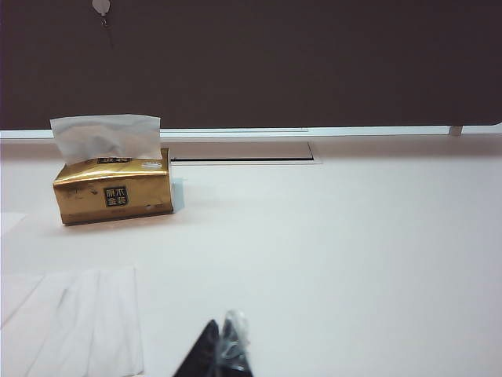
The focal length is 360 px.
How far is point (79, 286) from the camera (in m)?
0.345
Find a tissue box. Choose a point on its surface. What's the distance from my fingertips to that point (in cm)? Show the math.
Where the fingertips would meet: pixel (222, 326), depth ≈ 9.6 cm
Tissue box: pixel (113, 196), depth ≈ 44.4 cm
Forward = object depth - fingertip depth = 44.4 - 9.6 = 34.8 cm
Right of the fingertips ≈ -16.7 cm
Down from the fingertips ≈ -2.5 cm
Distance = √(forward² + right² + down²) = √(34.8² + (-16.7)² + (-2.5)²) = 38.7 cm
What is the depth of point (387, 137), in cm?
75.2
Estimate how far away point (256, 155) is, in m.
0.660
